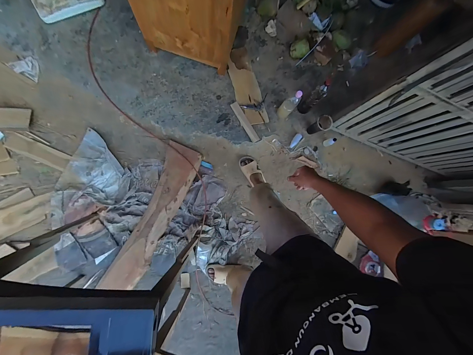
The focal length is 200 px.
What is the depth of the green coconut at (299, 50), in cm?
131.0
